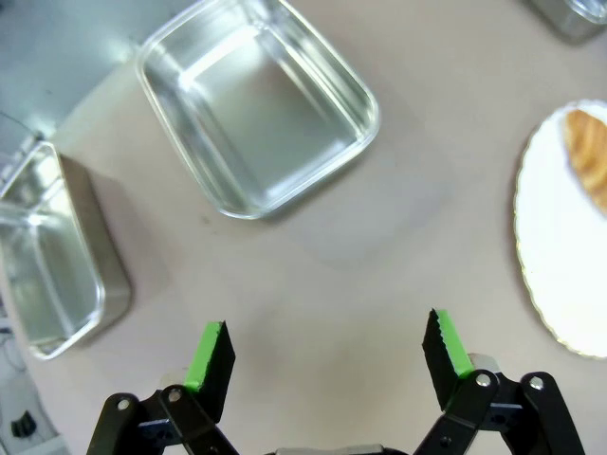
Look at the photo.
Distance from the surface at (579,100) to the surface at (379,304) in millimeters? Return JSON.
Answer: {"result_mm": 270}
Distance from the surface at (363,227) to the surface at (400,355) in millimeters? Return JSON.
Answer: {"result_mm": 103}
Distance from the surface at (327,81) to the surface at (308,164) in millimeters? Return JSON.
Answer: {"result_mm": 73}
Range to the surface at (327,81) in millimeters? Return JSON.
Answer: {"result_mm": 266}
